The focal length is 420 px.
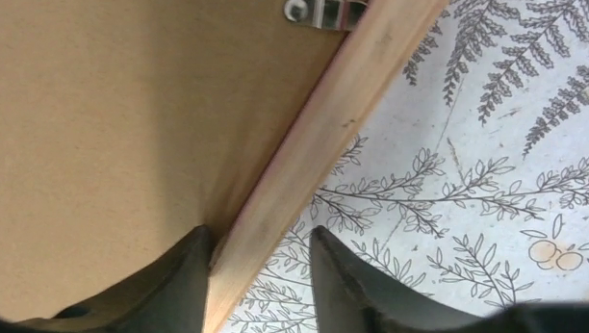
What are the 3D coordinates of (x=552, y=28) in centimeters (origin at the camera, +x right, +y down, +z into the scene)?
(7.1, -3.8, 12.1)

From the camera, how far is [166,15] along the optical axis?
0.401 ft

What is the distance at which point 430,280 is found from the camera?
161mm

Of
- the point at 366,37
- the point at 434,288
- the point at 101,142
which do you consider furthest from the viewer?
the point at 434,288

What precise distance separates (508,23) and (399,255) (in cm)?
8.4

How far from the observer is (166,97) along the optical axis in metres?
0.13

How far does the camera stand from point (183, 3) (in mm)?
120

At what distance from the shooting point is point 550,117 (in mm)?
132

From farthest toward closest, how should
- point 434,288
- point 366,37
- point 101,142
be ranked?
point 434,288
point 101,142
point 366,37

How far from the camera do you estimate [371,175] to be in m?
0.14

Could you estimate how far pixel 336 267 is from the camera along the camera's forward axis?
0.328ft

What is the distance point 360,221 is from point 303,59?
0.06 meters

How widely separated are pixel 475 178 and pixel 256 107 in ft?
0.25

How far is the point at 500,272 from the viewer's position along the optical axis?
157 millimetres

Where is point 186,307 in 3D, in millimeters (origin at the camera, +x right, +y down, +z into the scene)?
(-25, 33, 93)

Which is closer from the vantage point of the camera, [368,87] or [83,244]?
[368,87]

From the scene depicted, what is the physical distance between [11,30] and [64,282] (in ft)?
0.34

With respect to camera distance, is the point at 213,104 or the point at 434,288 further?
the point at 434,288

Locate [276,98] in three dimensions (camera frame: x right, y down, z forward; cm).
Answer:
(-0.6, -2.1, 13.1)

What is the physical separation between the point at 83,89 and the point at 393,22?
0.10 meters

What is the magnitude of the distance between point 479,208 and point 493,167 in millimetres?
15

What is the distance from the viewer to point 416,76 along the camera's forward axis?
12.9cm

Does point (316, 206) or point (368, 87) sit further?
point (316, 206)
